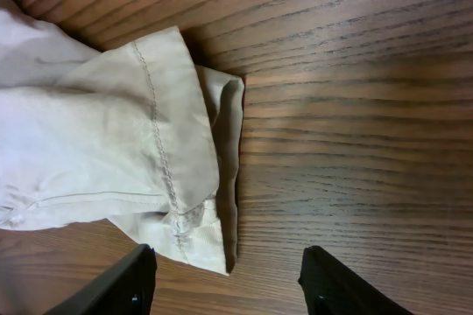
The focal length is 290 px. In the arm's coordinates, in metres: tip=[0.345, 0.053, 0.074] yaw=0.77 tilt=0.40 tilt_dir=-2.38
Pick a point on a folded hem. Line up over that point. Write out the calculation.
Folded hem: pixel (187, 175)
Spot straight below the gripper: (285, 161)
Error right in the image ≈ -0.046 m
Error up in the image ≈ -0.001 m
Image right, in the arm's axes = (cos(yaw), sin(yaw)) = (cos(0.77), sin(0.77)) = (0.718, 0.696)
Image up, in the arm's axes = (-sin(yaw), cos(yaw)) = (-0.696, 0.718)
Move = error right × image right + error up × image up = -0.046 × (0.718, 0.696) + (-0.001) × (-0.696, 0.718) = (-0.032, -0.033) m
Target = tip + move = (0.345, 0.053) + (-0.032, -0.033) = (0.313, 0.020) m
Distance to move = √((-0.032)² + (-0.033)²) = 0.046 m
Lined up before the move (within 0.02 m)? 0.046 ≥ 0.02, so no
